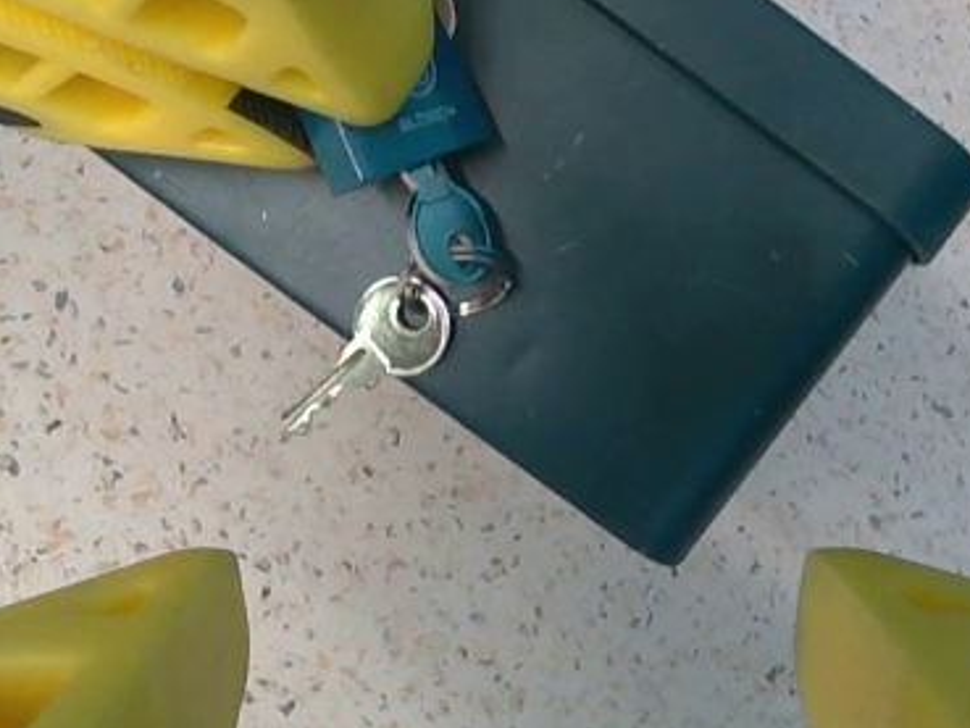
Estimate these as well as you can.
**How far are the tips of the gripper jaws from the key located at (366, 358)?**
54 millimetres

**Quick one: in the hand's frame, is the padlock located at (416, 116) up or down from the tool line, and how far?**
up 27 millimetres

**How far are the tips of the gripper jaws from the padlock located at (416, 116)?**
60 millimetres

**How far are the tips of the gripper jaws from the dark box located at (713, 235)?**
64 millimetres

